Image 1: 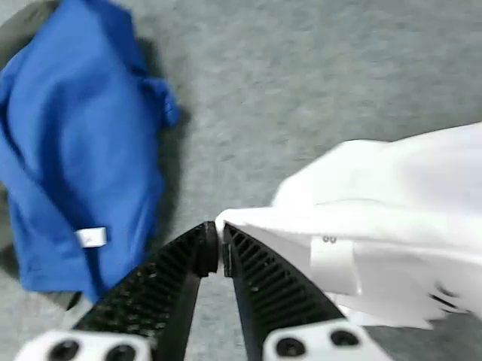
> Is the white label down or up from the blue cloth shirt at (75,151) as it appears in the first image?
Down
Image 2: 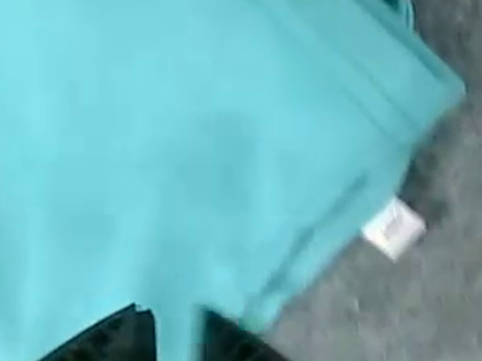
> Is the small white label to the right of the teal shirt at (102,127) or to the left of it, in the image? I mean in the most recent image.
Right
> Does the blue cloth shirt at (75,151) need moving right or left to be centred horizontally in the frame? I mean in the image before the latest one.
Right
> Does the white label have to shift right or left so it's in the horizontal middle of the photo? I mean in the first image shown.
Right
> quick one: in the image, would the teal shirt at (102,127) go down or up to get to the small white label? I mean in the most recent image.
Down
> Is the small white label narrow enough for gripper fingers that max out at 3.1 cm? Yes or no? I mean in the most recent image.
Yes
